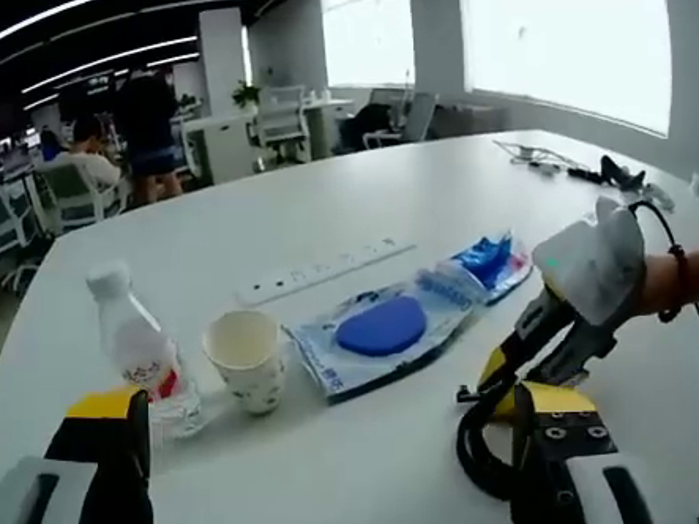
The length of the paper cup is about 0.090 metres.
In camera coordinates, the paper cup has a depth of 0.293 metres.
